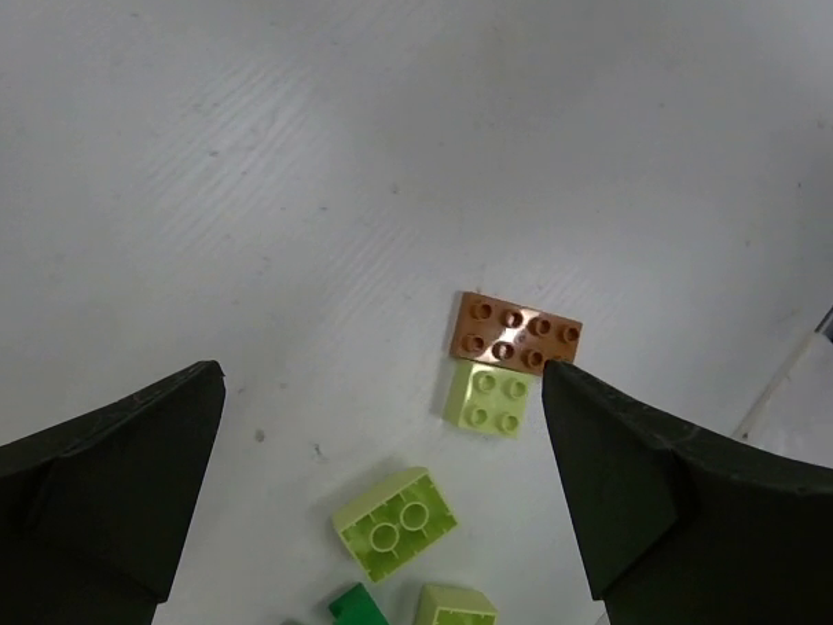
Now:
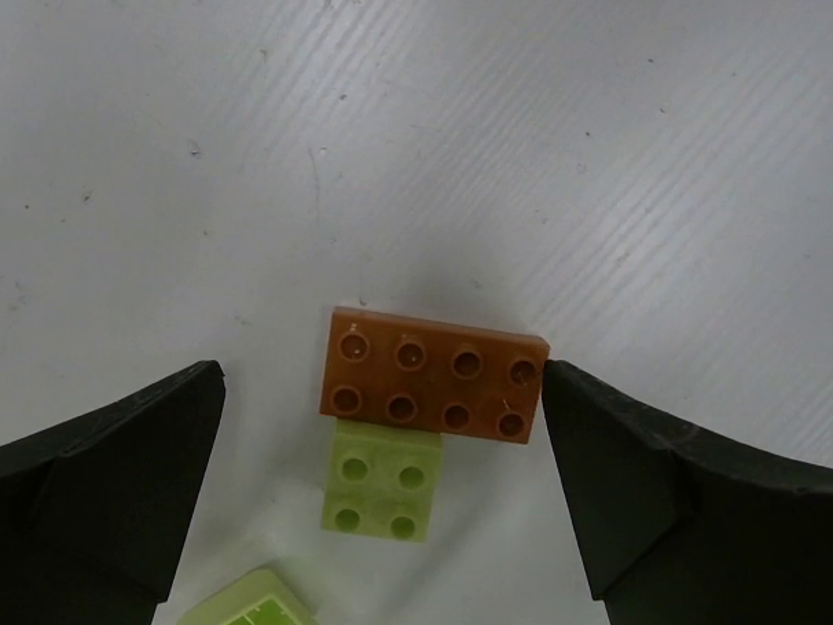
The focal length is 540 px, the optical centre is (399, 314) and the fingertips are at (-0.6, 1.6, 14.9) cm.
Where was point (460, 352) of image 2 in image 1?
[541, 319]
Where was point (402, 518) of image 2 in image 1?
[510, 416]
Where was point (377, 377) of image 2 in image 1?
[495, 330]
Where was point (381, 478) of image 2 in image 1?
[500, 390]
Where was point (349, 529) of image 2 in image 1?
[480, 423]
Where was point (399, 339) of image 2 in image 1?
[509, 310]
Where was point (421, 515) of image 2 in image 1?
[520, 416]
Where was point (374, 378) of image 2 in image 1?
[493, 331]
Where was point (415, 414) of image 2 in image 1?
[515, 355]
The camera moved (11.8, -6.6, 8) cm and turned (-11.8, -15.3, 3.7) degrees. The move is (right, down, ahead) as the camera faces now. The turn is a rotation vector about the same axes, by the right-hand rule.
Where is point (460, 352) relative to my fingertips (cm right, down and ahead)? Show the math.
In image 1: (541, 319)
Lens distortion: small
Without the rotation = (541, 319) rotated by (11.8, 15.3, -3.7) degrees = (713, 184)
Shift in x = 713 − 460 = 253 px
Pixels from centre = 713 − 399 = 314 px
Depth = (focal length × move right − pixels from centre × move ahead) / shift = (540 × 11.8 − 314 × 8) / 253 = (6372 − 2512) / 253 = 3860 / 253 = 15.3 cm
Right of the camera = (x − centre x) × depth / focal length = (460 − 399) × 15.3 / 540 = 1.7 cm
Down from the camera = (y − centre y) × depth / focal length = (352 − 314) × 15.3 / 540 = 1.1 cm
From the fingertips = (right, down, depth) − fingertips = (1.7, 1.1, 15.3) − (-0.6, 1.6, 14.9) = (2.3, -0.5, 0.4) cm
Between the fingers? maybe
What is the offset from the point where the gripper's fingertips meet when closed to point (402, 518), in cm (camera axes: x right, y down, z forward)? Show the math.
In image 1: (510, 416)
Lens distortion: small
Without the rotation = (510, 416) rotated by (11.8, 15.3, -3.7) degrees = (673, 295)
Shift in x = 673 − 402 = 271 px
Pixels from centre = 673 − 399 = 274 px
Depth = (focal length × move right − pixels from centre × move ahead) / shift = (540 × 11.8 − 274 × 8) / 271 = (6372 − 2192) / 271 = 4180 / 271 = 15.4 cm
Right of the camera = (x − centre x) × depth / focal length = (402 − 399) × 15.4 / 540 = 0.1 cm
Down from the camera = (y − centre y) × depth / focal length = (518 − 314) × 15.4 / 540 = 5.8 cm
From the fingertips = (right, down, depth) − fingertips = (0.1, 5.8, 15.4) − (-0.6, 1.6, 14.9) = (0.7, 4.2, 0.5) cm
Between the fingers? no
